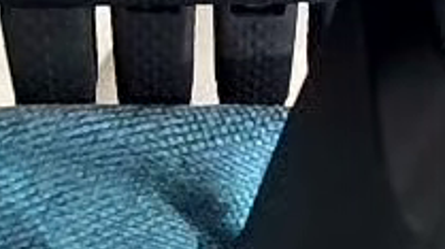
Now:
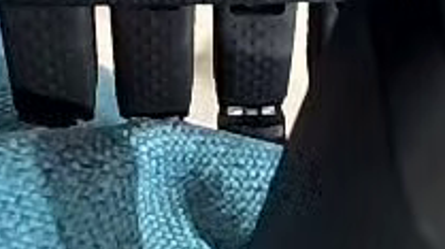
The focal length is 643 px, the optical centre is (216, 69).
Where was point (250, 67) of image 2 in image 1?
on the gripper
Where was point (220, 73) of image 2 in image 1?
on the gripper
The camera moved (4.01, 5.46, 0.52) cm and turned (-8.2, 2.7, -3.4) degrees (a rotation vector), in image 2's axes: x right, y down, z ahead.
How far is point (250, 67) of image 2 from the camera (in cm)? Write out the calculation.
Match in image 1: it moves with the camera, so can't triangulate
Depth by eye ≈ 12.8 cm
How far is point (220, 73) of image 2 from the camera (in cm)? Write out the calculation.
Match in image 1: it moves with the camera, so can't triangulate
Depth by eye ≈ 13.0 cm
